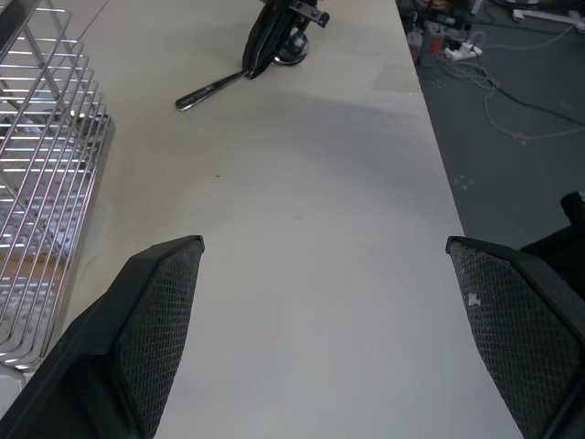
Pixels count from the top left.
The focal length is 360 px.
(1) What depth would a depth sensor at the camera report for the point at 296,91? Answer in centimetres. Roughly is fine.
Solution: about 38 centimeters
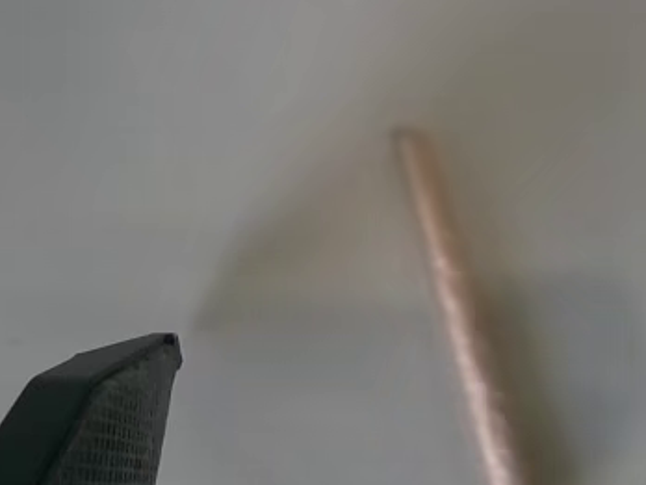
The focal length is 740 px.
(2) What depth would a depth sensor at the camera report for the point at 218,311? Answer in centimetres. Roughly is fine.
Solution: about 10 centimeters
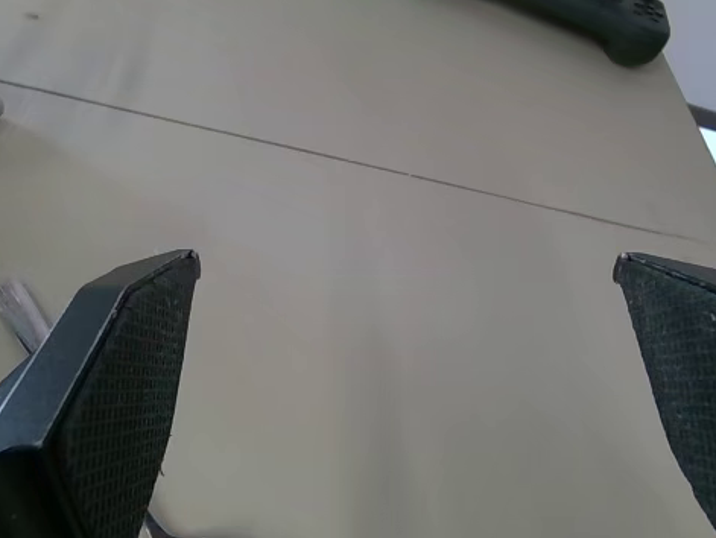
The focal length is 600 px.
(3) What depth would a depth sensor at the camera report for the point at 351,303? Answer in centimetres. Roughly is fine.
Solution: about 28 centimeters
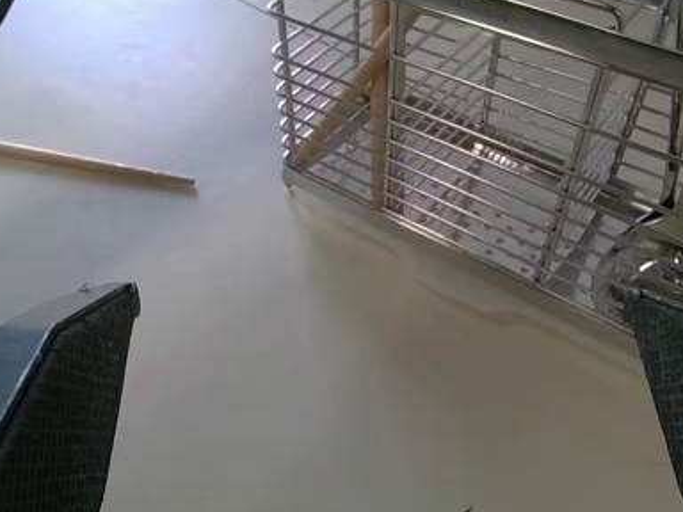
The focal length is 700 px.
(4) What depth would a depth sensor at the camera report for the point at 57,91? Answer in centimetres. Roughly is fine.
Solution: about 44 centimeters
